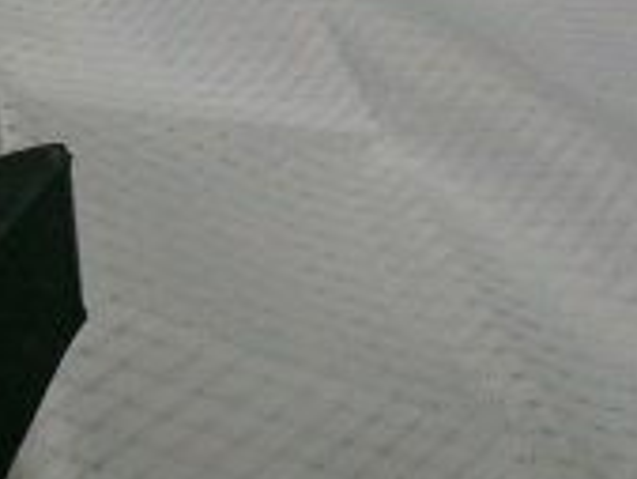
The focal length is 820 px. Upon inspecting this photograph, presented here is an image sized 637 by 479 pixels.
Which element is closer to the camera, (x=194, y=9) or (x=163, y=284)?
(x=163, y=284)

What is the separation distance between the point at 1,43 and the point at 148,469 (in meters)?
0.146

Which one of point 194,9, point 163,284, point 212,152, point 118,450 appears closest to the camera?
point 118,450

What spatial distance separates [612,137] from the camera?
227 mm

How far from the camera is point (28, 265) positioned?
8.4 centimetres

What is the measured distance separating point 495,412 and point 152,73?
134 millimetres

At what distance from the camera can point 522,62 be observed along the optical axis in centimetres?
24.6

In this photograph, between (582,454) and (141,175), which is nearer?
(582,454)

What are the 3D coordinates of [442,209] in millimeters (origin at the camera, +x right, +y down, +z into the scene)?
(32, -8, 209)

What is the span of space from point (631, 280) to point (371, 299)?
6.3cm

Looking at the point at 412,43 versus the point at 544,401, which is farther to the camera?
the point at 412,43

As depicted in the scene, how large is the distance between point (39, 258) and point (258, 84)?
0.154 metres

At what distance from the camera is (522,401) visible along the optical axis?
0.178 meters

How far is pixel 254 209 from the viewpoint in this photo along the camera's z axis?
20.6 centimetres

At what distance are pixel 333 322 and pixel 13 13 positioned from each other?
14.9 centimetres

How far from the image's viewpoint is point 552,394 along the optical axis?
0.587 ft

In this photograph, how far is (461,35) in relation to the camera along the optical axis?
250 mm

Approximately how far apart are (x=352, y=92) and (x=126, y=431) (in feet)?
0.375

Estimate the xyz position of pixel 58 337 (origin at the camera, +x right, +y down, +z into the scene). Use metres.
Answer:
(-0.030, 0.011, 0.095)

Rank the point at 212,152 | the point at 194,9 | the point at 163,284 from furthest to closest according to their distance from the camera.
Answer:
1. the point at 194,9
2. the point at 212,152
3. the point at 163,284

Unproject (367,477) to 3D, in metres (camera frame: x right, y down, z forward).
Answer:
(0.009, 0.046, 0.165)

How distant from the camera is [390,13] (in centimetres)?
25.3

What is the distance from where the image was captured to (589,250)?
0.666ft
